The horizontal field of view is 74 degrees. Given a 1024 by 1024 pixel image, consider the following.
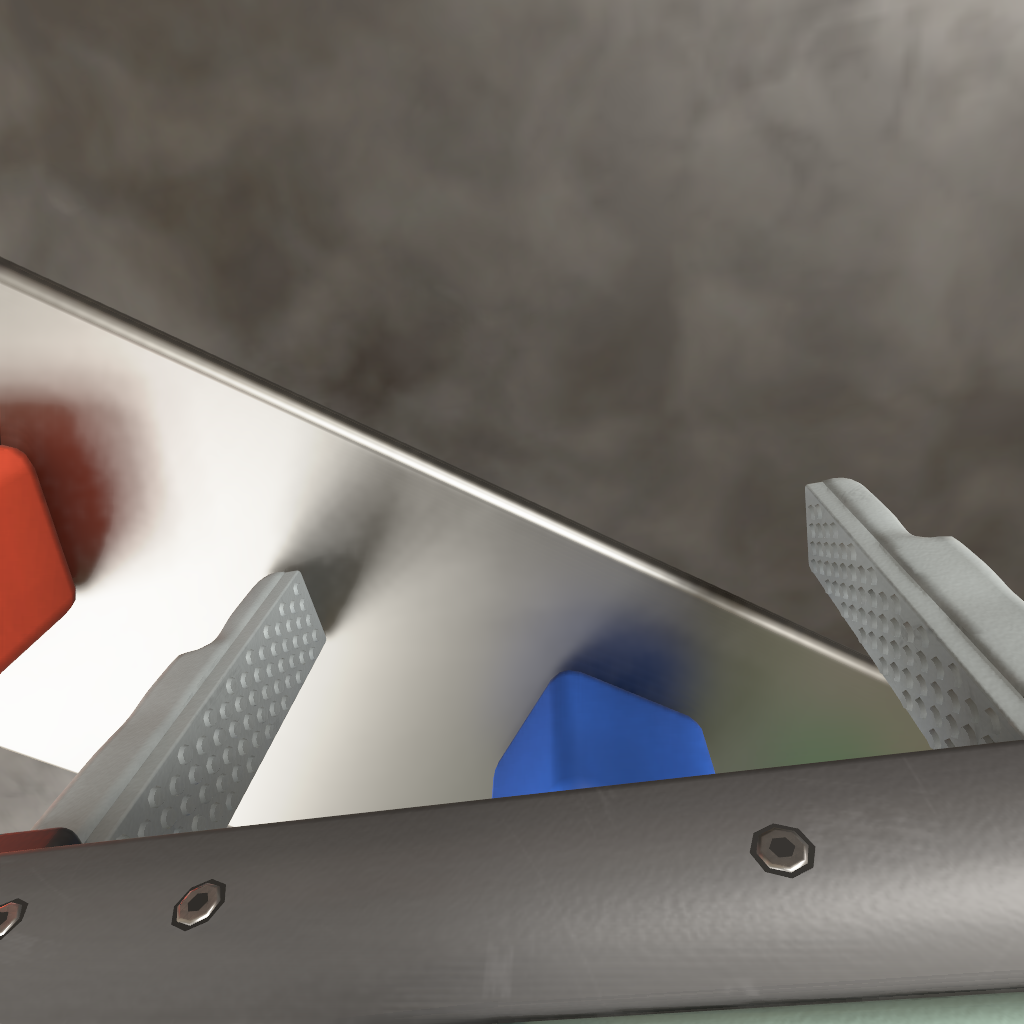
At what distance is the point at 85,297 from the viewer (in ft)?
0.447

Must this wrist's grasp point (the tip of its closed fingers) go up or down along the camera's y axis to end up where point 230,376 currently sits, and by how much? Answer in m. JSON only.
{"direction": "up", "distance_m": 0.040}

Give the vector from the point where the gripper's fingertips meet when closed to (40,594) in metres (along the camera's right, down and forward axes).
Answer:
(-0.108, 0.005, -0.007)

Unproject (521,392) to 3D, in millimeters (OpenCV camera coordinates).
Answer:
(4, -45, 257)

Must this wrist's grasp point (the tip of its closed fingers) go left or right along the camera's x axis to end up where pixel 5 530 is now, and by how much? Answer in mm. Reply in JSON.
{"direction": "left", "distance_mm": 109}

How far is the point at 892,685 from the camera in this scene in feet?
0.360

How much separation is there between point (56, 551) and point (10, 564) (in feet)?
0.044

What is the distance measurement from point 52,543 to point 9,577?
1.4 centimetres

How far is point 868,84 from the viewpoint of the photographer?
0.662ft

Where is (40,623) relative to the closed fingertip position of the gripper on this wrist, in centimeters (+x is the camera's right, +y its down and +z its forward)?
(-10.8, 1.1, -0.7)

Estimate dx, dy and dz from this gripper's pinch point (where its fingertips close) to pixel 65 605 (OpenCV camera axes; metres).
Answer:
(-0.108, 0.009, 0.001)

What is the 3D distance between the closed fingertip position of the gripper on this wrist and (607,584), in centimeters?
1.5

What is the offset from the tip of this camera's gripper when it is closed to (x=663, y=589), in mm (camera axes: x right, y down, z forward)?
(27, 5, 4)

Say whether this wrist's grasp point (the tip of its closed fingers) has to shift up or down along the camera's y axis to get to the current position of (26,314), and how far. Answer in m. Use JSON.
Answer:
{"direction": "up", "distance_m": 0.051}

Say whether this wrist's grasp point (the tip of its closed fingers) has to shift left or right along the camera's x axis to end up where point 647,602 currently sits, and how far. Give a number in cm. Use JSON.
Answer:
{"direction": "right", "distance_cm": 2.4}

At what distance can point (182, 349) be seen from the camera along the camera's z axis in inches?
5.41

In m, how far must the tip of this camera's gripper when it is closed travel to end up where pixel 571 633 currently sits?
0.020

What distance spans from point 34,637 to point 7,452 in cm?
3.9

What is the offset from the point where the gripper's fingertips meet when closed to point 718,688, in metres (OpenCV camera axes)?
(0.043, 0.031, 0.015)

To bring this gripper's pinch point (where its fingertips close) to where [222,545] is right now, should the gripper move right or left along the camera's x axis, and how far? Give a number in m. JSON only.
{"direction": "left", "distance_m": 0.073}
